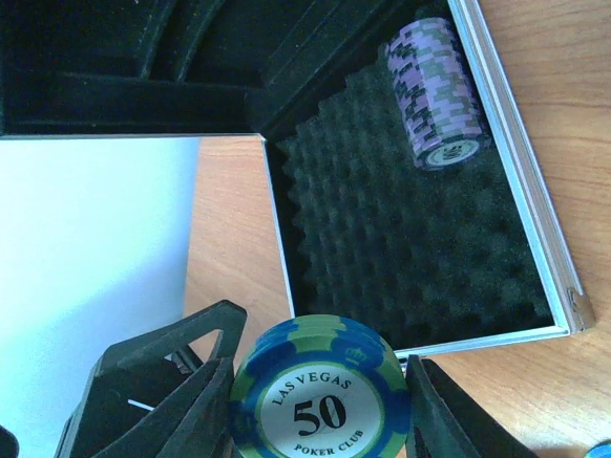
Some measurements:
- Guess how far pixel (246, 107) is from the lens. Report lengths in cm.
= 35.3
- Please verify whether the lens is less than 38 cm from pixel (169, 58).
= yes
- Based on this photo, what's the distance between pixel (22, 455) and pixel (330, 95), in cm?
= 66.3
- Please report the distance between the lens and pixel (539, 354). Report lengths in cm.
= 20.4
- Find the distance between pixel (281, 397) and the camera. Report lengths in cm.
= 8.5
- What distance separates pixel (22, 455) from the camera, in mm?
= 590
